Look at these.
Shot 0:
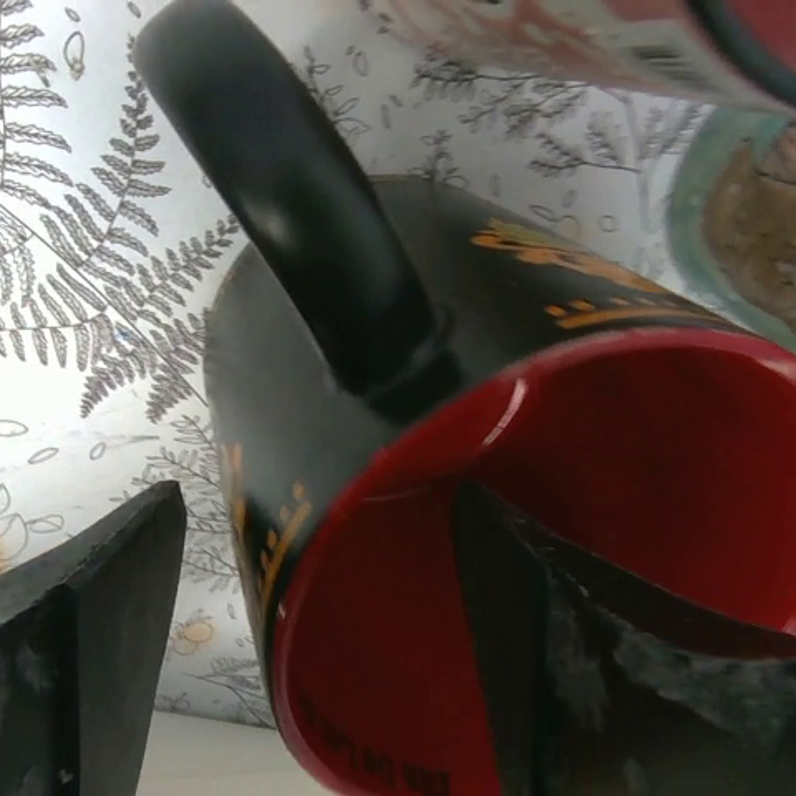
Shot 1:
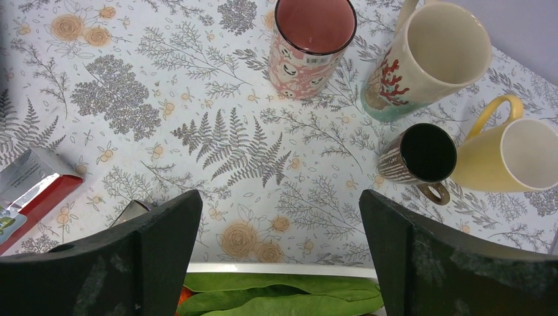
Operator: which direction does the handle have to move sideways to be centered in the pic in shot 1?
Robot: left
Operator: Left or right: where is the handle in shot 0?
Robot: left
